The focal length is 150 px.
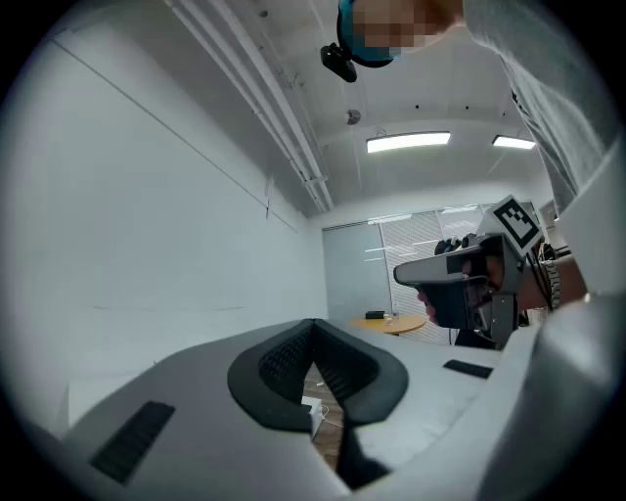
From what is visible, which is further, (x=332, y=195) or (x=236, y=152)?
(x=332, y=195)

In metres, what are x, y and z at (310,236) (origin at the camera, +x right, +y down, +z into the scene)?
(-0.014, -0.239, 2.794)

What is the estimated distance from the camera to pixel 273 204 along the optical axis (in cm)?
176.6

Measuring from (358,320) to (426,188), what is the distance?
264.9 cm

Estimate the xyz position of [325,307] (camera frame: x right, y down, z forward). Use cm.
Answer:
(23.4, 99.2, 237.6)

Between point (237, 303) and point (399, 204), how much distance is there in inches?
111.30

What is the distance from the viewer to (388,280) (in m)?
2.173

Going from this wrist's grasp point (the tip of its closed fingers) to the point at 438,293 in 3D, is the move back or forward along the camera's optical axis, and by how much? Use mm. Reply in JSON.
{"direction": "forward", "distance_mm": 26}

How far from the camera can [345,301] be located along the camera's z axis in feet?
7.618

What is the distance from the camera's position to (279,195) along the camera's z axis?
6.366ft

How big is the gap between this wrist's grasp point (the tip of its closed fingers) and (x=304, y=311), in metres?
2.256

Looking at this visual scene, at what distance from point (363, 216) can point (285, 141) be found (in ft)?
5.895

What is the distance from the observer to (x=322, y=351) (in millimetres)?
94

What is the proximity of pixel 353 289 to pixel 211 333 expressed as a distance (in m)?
2.056

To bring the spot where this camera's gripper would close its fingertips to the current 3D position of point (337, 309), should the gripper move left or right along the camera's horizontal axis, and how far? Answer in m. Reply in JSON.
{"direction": "right", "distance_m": 0.435}

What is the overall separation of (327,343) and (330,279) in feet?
8.112

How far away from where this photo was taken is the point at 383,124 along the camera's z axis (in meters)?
1.784

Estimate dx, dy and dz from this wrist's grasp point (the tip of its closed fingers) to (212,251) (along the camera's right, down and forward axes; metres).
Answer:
(-0.687, -0.032, 0.800)

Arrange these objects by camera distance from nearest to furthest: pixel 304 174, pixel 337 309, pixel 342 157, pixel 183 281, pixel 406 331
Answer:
pixel 183 281 < pixel 406 331 < pixel 304 174 < pixel 337 309 < pixel 342 157

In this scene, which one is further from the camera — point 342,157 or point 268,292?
point 342,157

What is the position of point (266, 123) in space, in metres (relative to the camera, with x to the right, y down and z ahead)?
(-0.422, -1.182, 1.116)

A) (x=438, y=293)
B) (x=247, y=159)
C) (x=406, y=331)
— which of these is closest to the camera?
(x=438, y=293)

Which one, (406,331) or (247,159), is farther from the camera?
(247,159)

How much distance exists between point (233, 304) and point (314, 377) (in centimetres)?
169.9

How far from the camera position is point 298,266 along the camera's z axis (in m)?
2.210

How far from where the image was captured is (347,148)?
2.338 metres

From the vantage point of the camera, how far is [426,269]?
13.9 cm
